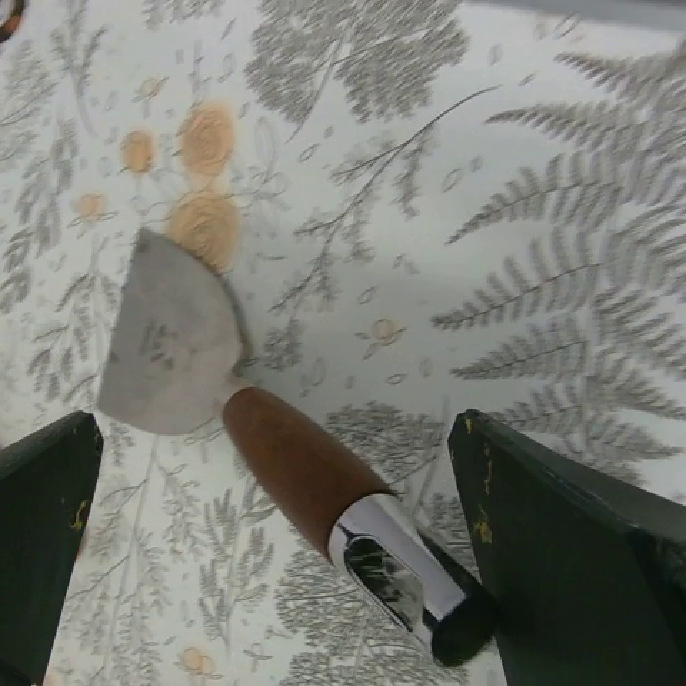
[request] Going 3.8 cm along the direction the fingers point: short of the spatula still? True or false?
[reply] True
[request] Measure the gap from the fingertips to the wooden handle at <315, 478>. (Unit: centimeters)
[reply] Around 1.6 cm
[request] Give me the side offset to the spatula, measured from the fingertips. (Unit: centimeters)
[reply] Left by 4.7 cm
